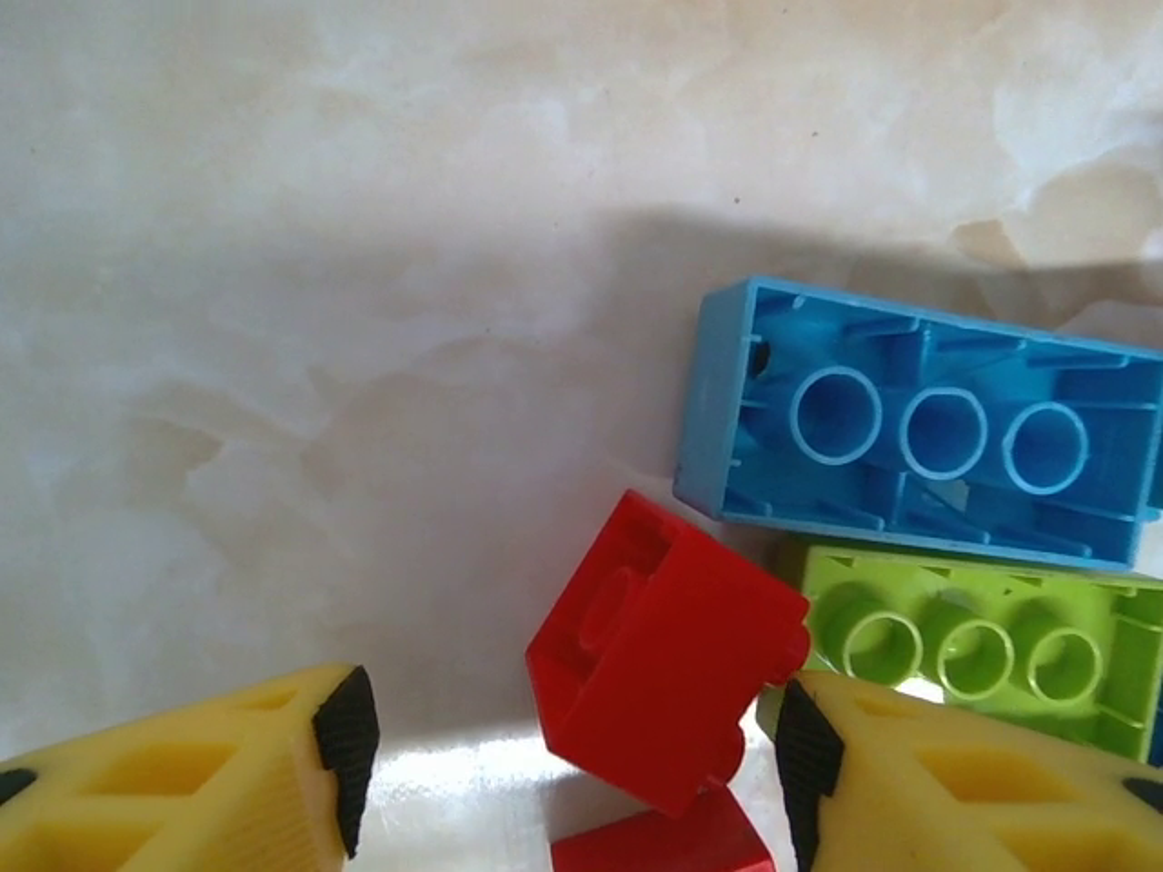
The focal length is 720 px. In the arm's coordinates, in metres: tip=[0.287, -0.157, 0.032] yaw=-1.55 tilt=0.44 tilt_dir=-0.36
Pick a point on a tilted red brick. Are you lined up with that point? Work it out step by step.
Tilted red brick: at (664, 654)
Going straight down, the gripper lands at: (575, 702)
Error right in the image ≈ 0.009 m
Error up in the image ≈ 0.010 m
Image right, in the arm's axes = (cos(yaw), sin(yaw)) = (cos(-1.55), sin(-1.55)) = (0.021, -1.000)
Image up, in the arm's axes = (-sin(yaw), cos(yaw)) = (1.000, 0.021)
Move = error right · image right + error up · image up = 0.009 · (0.021, -1.000) + 0.010 · (1.000, 0.021) = (0.010, -0.009) m
Goal = tip + move = (0.287, -0.157) + (0.010, -0.009) = (0.297, -0.166) m
Distance to move = √(0.010² + (-0.009)²) = 0.013 m
Lined up (within 0.02 m)? 0.013 < 0.02, so yes
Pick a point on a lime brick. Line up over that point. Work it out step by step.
Lime brick: at (982, 636)
Going straight down, the gripper lands at: (575, 702)
Error right in the image ≈ 0.068 m
Error up in the image ≈ 0.003 m
Image right, in the arm's axes = (cos(yaw), sin(yaw)) = (cos(-1.55), sin(-1.55)) = (0.021, -1.000)
Image up, in the arm's axes = (-sin(yaw), cos(yaw)) = (1.000, 0.021)
Move = error right · image right + error up · image up = 0.068 · (0.021, -1.000) + 0.003 · (1.000, 0.021) = (0.004, -0.068) m
Goal = tip + move = (0.287, -0.157) + (0.004, -0.068) = (0.291, -0.225) m
Distance to move = √(0.004² + (-0.068)²) = 0.068 m
Lined up before moving (within 0.02 m)? 0.068 ≥ 0.02, so no
